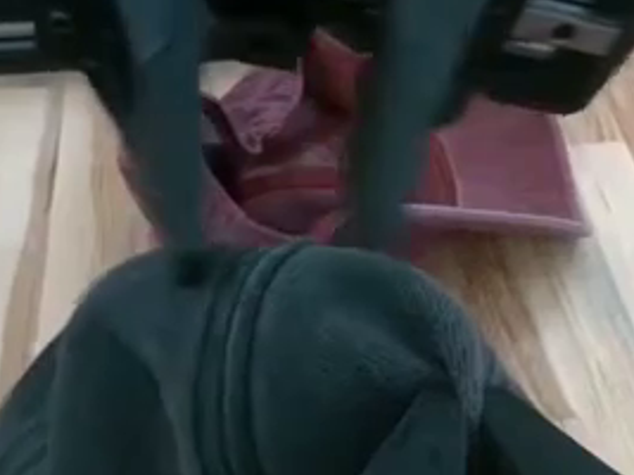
**Question:** Quick one: the spot at (119,252) nearer the lens than the spot at (269,34)?
**Answer:** No.

**Question:** Find which of the spot at (592,305) and the spot at (89,124) lies farther from the camera.
**Answer:** The spot at (89,124).

**Question:** Please identify which of the spot at (411,326) and the spot at (13,129) is nearest the camera.
**Answer:** The spot at (411,326).

**Question:** Range to the spot at (400,65) in millimeters?
**Answer:** 152 mm.

**Question:** How far does the spot at (13,129) sit from the spot at (411,326) in millimeters?
**Answer:** 438 mm.

